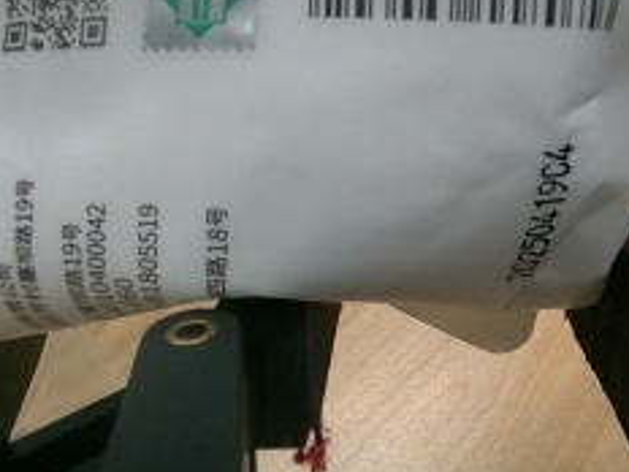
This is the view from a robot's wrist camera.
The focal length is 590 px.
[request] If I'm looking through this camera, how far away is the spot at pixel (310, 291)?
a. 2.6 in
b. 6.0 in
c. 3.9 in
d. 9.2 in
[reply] a.
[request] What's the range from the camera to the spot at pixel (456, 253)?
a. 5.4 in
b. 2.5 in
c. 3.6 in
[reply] b.
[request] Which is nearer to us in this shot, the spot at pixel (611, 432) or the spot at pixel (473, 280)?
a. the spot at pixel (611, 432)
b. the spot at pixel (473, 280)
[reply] b.
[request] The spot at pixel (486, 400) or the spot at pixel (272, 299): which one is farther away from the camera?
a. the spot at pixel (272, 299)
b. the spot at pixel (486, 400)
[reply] b.
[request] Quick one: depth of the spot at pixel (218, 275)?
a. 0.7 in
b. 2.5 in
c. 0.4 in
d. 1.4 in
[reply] b.
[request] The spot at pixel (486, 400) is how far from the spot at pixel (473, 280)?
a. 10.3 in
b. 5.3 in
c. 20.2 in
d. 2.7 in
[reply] b.
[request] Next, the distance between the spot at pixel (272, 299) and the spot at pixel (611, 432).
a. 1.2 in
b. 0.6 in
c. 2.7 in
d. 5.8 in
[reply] d.
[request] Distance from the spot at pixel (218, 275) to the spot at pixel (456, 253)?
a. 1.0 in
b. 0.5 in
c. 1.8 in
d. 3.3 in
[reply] a.
